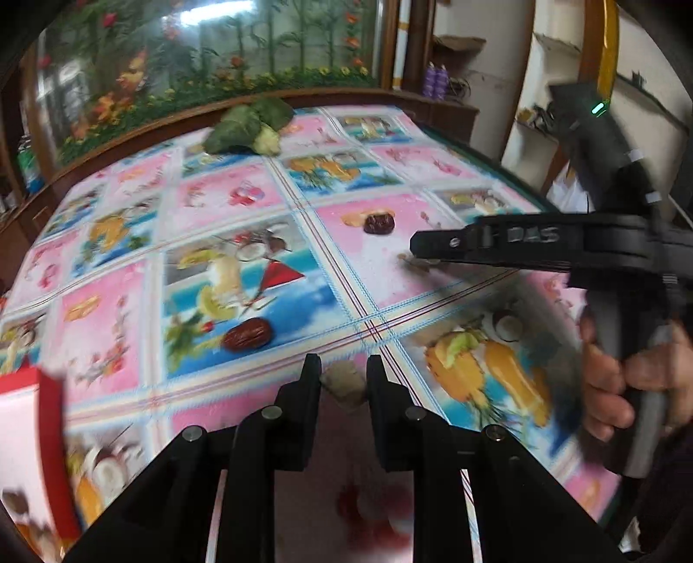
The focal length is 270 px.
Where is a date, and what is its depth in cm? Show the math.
Position in the image: (254, 333)
Edge pixels: (240, 323), (253, 349)
Apparent size = √((253 − 240)² + (349 − 323)²) = 29 px
Real size ≈ 1.6 cm
Depth = focal length × real size ÷ apparent size = 270 × 1.6 ÷ 29 = 14.9 cm
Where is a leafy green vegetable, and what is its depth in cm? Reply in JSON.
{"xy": [239, 126], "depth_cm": 31.2}
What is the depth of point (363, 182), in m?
0.29
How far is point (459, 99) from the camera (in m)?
1.17
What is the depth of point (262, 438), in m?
0.07
